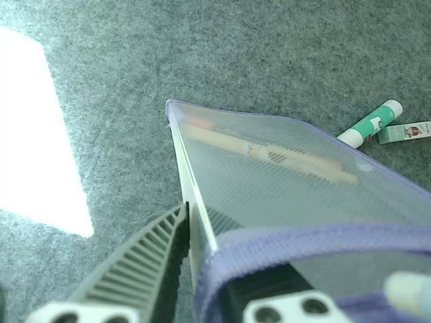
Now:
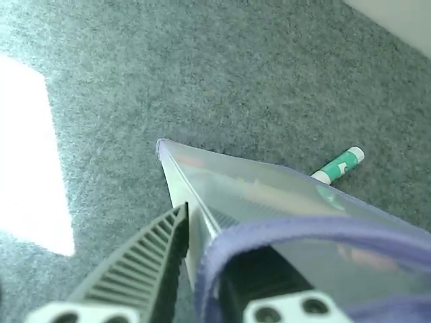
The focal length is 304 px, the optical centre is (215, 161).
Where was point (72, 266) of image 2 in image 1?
[91, 245]
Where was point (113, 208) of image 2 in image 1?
[128, 183]
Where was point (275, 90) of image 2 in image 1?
[299, 41]
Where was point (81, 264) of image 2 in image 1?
[101, 243]
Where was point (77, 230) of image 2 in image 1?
[93, 208]
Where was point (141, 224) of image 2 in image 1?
[159, 198]
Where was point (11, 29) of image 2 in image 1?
out of view
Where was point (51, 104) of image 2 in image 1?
[53, 75]
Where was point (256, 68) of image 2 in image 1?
[276, 17]
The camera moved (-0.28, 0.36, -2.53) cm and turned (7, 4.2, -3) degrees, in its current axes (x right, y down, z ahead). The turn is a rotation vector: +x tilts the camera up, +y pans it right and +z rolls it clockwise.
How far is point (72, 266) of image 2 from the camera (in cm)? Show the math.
In image 1: (91, 245)
Lens distortion: small
Without the rotation = (91, 245) rotated by (-7, -4.2, 3) degrees = (53, 282)
Parallax in x = 53 - 72 = -19 px
Pixels from centre = 53 - 215 = -162 px
Depth = (focal length * move right - pixels from centre * move ahead) / parallax = (304 * (-0.28) - (-162) * (-2.53)) / (-19) = (-85.12 - 409.86) / (-19) = -494.98 / (-19) = 26.1 cm
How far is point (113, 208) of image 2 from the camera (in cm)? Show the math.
In image 1: (128, 183)
Lens distortion: small
Without the rotation = (128, 183) rotated by (-7, -4.2, 3) degrees = (100, 216)
Parallax in x = 100 - 113 = -13 px
Pixels from centre = 100 - 215 = -115 px
Depth = (focal length * move right - pixels from centre * move ahead) / parallax = (304 * (-0.28) - (-115) * (-2.53)) / (-13) = (-85.12 - 290.95) / (-13) = -376.07 / (-13) = 28.9 cm
